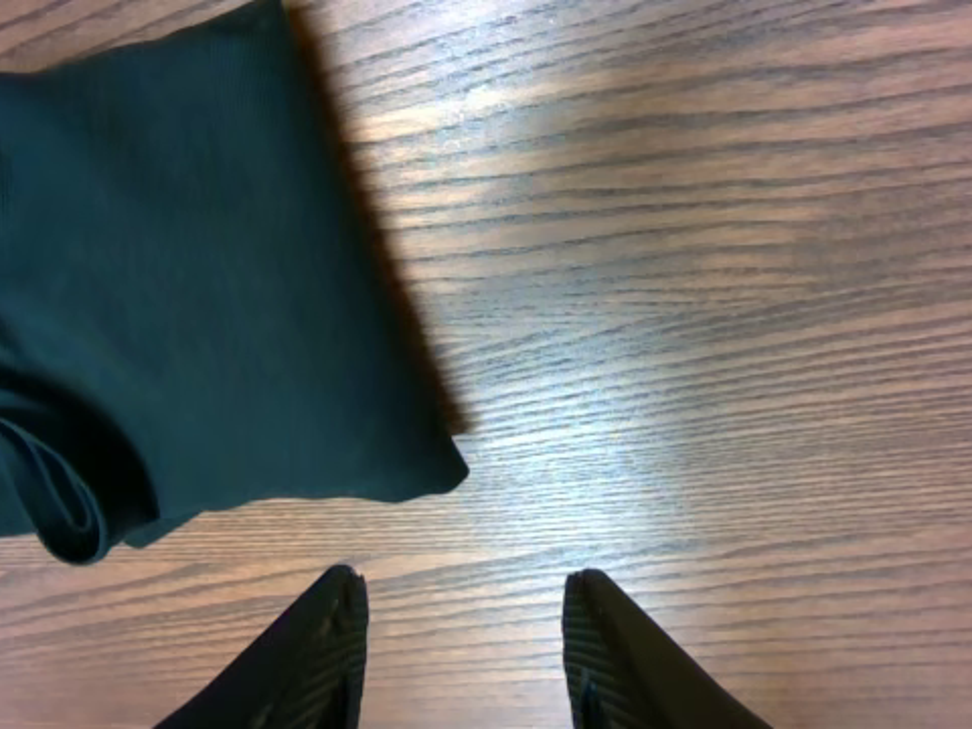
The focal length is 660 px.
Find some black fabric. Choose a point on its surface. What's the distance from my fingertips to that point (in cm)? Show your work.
Where the fingertips would meet: pixel (460, 603), depth ≈ 9.5 cm
Black fabric: pixel (118, 363), depth ≈ 20.9 cm
Forward = object depth - fingertip depth = 20.9 - 9.5 = 11.4 cm
Right of the fingertips ≈ -11.0 cm
Down from the fingertips ≈ -3.4 cm
Total distance = √(forward² + right² + down²) = √(11.4² + (-11.0)² + (-3.4)²) = 16.2 cm
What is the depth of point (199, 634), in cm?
31.3
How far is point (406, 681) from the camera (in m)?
0.303
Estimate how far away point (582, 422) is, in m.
0.219
